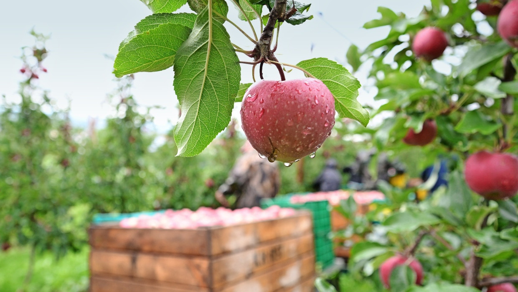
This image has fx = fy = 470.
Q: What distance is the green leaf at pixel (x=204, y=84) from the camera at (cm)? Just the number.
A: 35.4
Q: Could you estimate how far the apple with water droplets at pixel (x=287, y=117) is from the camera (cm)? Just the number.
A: 36.8
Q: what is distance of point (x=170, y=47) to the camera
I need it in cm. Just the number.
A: 35.7
